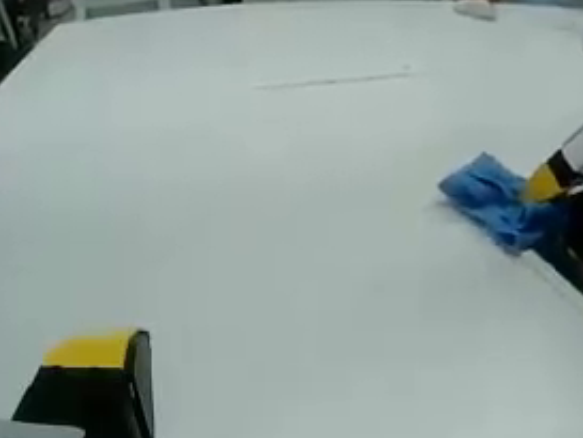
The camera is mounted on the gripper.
Is it the case that the white table located at (278, 204) is closer to the camera than the blue cleaning cloth located at (490, 201)? (yes/no) Answer: No
Estimate depth: pixel (193, 227). [mm] Roughly is fine. Answer: Approximately 406 mm
Tell me how far into the scene pixel (193, 244) sits, measured from the camera. [mm] Roughly is fine. Answer: Approximately 387 mm
